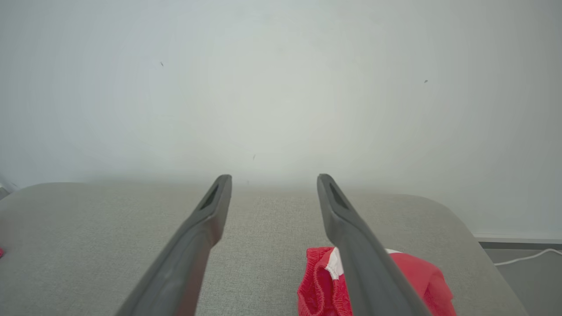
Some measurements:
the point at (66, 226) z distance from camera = 14.9 in
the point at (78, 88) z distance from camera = 20.2 in
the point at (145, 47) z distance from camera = 17.5 in
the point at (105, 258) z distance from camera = 12.6 in
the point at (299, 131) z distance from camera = 20.3 in
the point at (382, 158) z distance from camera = 20.9 in
